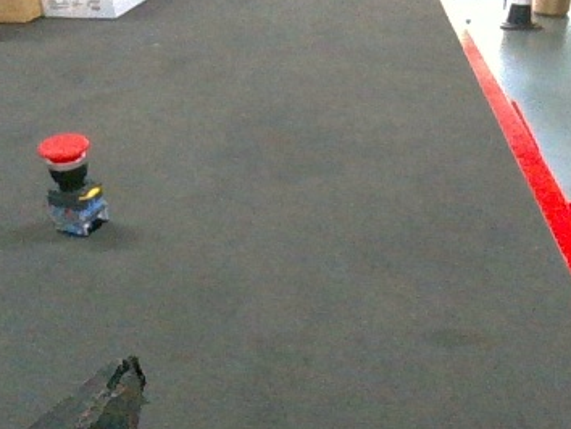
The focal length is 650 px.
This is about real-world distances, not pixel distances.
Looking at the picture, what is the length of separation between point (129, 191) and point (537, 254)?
37.3cm

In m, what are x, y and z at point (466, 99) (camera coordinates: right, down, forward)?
(0.235, -0.150, 0.826)

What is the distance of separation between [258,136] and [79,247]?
270mm

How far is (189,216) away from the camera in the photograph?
22.81 inches

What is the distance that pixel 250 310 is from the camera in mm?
461

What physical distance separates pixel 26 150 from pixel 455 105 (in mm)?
503

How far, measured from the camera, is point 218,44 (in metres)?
1.068

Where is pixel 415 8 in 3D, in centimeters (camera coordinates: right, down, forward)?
(25.1, -39.7, 124.2)

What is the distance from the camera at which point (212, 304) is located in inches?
18.53

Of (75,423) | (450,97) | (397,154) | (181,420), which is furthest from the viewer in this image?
(450,97)

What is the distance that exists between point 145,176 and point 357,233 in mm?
231

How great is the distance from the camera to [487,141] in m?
0.712

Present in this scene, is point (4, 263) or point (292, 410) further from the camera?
point (4, 263)

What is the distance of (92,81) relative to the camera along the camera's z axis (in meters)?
0.919

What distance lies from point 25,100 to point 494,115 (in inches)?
23.32

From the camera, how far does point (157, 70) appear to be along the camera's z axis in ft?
3.142

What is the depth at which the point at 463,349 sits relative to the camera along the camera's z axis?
1.366 feet

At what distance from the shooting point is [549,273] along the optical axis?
486 mm

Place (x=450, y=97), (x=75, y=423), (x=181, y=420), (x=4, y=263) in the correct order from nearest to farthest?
(x=75, y=423) → (x=181, y=420) → (x=4, y=263) → (x=450, y=97)

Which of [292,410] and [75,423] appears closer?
[75,423]

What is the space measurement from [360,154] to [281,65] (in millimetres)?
320

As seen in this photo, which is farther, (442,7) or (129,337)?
(442,7)

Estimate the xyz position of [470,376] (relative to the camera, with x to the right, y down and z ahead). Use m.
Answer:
(0.115, 0.101, 0.394)
